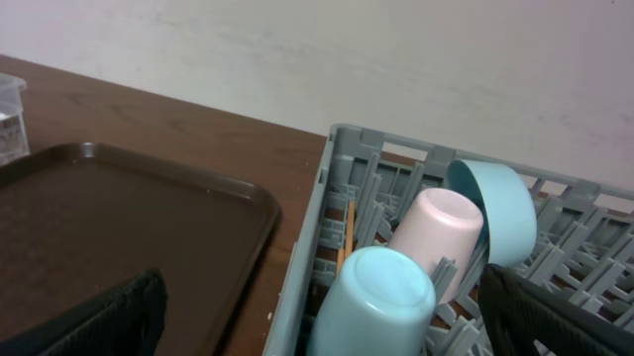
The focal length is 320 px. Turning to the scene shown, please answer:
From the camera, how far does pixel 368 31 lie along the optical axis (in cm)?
52.4

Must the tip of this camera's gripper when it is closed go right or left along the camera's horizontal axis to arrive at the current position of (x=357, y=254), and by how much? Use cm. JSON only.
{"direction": "right", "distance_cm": 2.7}

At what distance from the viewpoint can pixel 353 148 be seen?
0.425 meters

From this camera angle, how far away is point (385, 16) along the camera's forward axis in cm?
51.0

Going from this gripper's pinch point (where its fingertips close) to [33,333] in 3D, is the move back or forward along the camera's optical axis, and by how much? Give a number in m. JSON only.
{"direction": "back", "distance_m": 0.036}

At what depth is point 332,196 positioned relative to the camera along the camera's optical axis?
418 millimetres

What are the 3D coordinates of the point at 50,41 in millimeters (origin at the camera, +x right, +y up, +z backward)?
(-528, 272, -637)

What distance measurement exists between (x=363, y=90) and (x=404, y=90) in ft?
0.234

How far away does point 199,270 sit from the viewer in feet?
0.976

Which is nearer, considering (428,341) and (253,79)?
(428,341)

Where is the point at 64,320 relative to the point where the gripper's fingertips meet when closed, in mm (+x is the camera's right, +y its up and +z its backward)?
(-48, 7, 33)

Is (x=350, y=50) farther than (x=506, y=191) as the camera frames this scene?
Yes

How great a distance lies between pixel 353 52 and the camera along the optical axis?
543mm

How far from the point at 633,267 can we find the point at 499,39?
0.353m

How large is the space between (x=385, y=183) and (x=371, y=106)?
0.192 m

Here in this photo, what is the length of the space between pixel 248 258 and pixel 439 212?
18.6 cm

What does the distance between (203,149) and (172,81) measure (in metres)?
0.225

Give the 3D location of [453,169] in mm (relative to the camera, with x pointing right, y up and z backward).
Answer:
(149, 8, -344)

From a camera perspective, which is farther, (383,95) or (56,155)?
(383,95)

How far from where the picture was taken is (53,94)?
559mm

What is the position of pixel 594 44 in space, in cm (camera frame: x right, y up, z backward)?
(42.1, 19.8, -47.8)

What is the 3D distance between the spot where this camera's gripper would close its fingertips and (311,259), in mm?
136

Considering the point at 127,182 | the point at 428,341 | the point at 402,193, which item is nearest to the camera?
the point at 428,341

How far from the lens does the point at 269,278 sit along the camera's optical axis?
0.308m

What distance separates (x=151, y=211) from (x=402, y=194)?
302 mm

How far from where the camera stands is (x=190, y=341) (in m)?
0.240

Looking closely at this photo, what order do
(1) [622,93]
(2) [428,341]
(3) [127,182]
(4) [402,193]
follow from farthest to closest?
(1) [622,93] → (4) [402,193] → (3) [127,182] → (2) [428,341]
